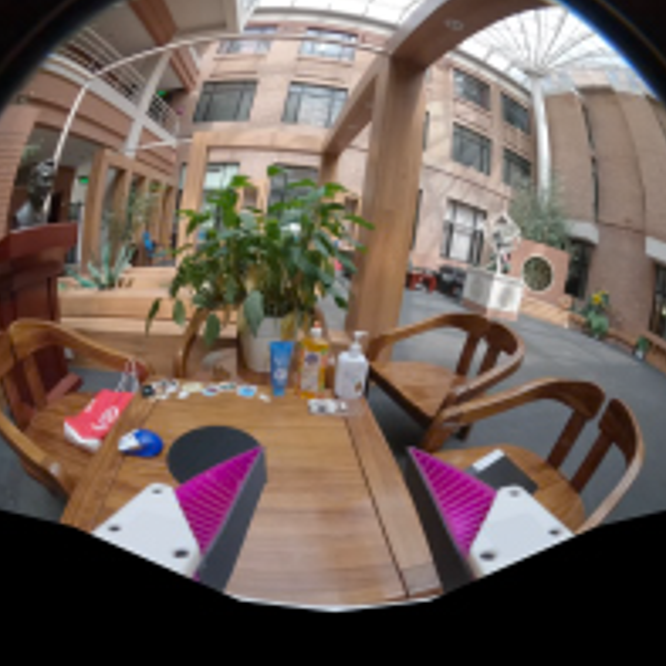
| straight-line distance point (x=136, y=258) to point (x=437, y=116) (meters) | 7.94 |
| mouse in view | Y |
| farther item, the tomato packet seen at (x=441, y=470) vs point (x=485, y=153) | not found |
| point (x=322, y=150) vs the red packet nearer | red packet |
| the wooden table seen at (x=312, y=474) depth value (meters) | 0.55 |
| Distance (point (x=441, y=116), the dark mat seen at (x=201, y=451)) (meters) | 8.25 |
